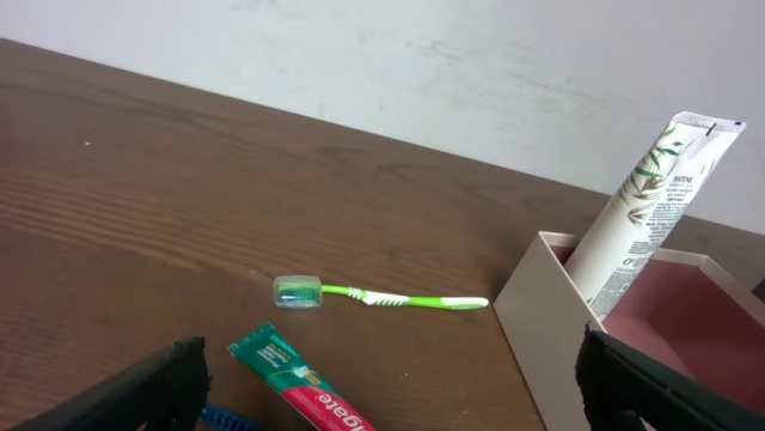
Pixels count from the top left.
What is the depth gap between the gripper fingertips and the green toothbrush, along the approach direction only? Roughly is fine. 18 cm
Is the red-green toothpaste tube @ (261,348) inside 10 cm of the manipulator's finger tips? no
Quick check: fingertips to the blue ribbed handle, along the approach axis, how far? Roughly is fine. 8 cm
How far away from the fingertips is the box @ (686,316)? Roughly is fine. 40 cm
Where do I need to move, side to side and up and down, to be pointing at the blue ribbed handle? Roughly is fine. left by 10 cm, then down by 13 cm
Based on this wrist cam shot, is the green toothbrush left of where the TCP is now? yes
